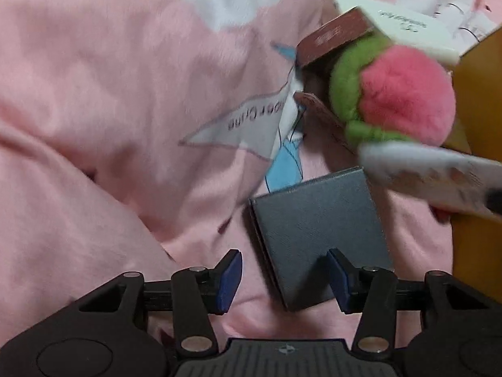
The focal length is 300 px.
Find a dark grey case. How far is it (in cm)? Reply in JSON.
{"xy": [317, 226], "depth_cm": 17.5}
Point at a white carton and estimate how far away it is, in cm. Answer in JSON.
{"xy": [401, 25], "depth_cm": 23.9}
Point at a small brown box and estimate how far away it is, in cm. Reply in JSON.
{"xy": [333, 37], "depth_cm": 18.0}
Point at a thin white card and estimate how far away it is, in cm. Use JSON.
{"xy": [446, 178], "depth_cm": 14.2}
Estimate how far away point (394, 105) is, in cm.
16.7
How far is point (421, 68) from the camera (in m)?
0.16
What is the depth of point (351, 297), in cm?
10.0
